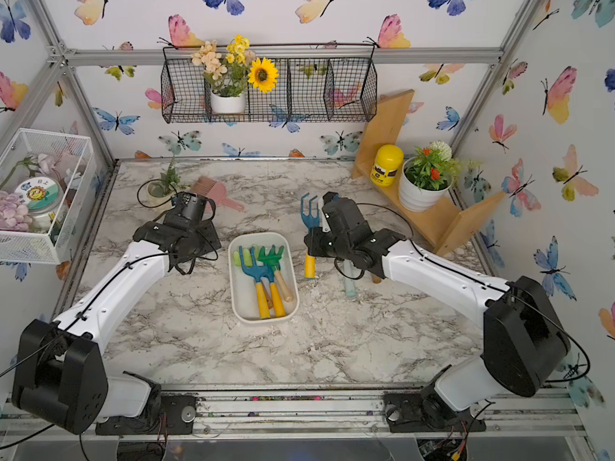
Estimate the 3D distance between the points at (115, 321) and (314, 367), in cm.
52.4
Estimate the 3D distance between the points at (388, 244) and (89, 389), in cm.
48.9
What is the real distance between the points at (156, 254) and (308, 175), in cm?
74.4
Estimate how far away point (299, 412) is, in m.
0.767
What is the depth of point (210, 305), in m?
0.909
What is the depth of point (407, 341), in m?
0.857
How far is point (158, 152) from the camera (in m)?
1.248
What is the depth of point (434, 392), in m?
0.653
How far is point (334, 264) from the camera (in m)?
0.773
